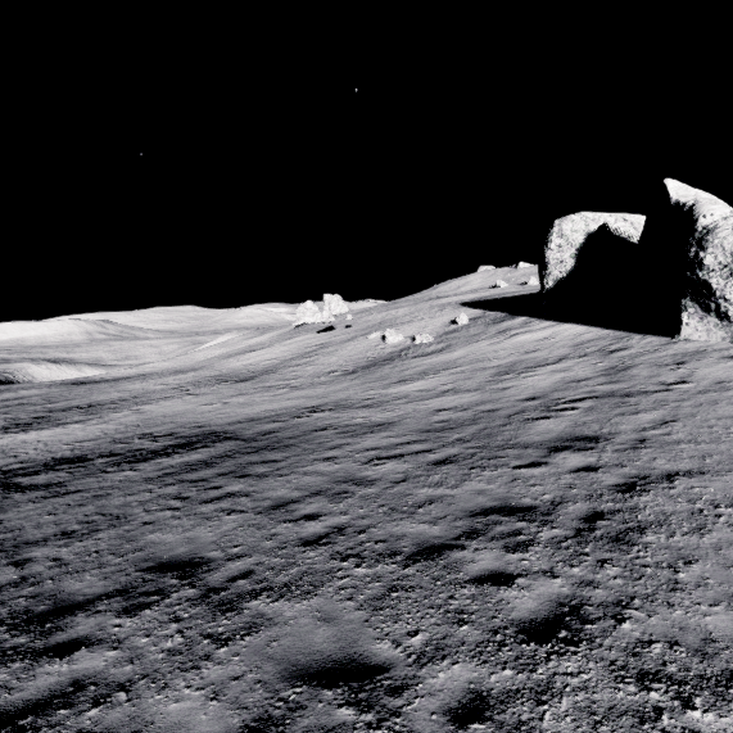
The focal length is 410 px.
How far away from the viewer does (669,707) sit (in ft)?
11.4

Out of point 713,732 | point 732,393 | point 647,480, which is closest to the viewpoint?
point 713,732

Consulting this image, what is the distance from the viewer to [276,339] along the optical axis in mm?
67965

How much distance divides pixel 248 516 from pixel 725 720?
7.90 metres

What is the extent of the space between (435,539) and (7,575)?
8.08 meters

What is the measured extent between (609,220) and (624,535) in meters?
26.9

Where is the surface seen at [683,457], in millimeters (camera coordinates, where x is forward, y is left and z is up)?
(8301, -6581, -1902)

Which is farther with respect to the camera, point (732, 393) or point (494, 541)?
point (732, 393)

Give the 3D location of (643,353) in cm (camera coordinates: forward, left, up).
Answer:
(1727, -1188, 52)

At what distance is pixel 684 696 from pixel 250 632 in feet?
15.3

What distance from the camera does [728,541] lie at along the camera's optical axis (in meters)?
5.57

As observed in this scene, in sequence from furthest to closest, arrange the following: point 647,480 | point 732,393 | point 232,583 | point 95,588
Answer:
point 732,393 → point 647,480 → point 95,588 → point 232,583

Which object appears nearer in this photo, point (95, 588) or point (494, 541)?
point (494, 541)

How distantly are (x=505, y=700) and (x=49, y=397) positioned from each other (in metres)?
65.5

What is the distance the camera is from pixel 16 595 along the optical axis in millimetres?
7080

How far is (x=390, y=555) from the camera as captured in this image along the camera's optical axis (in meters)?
6.51

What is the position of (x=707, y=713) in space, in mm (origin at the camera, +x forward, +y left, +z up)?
(3389, -2933, -2979)

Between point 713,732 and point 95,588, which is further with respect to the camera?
point 95,588

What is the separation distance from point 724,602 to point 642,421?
23.0 ft

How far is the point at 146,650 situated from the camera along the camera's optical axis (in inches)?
205

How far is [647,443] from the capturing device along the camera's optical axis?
928cm

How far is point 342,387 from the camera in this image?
2570 cm

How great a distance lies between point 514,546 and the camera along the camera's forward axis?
6231mm
